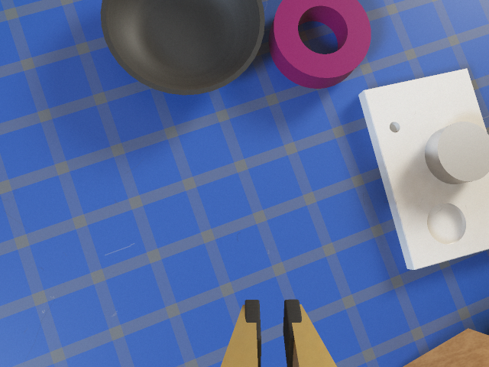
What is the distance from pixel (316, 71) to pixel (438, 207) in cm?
11.7

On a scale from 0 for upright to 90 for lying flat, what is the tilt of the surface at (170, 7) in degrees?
90

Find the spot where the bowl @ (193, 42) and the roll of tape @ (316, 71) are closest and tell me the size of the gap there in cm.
0.7

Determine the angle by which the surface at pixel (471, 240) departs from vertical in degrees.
90

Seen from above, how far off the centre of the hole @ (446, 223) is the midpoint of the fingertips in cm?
13.2

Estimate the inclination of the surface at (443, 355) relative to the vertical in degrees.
0

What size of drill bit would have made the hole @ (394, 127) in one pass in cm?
0.7

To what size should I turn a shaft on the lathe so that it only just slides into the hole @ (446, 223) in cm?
2.6

